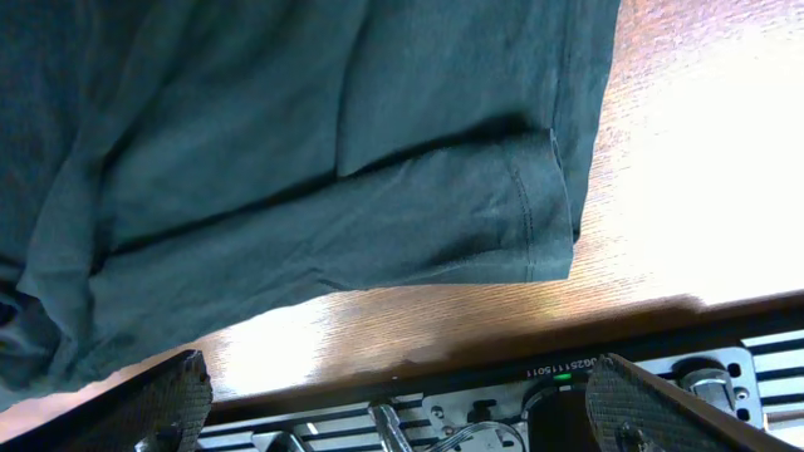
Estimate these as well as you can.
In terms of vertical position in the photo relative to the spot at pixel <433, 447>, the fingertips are further up.
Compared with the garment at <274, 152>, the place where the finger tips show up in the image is lower.
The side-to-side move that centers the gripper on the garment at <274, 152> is 3 in to the left.
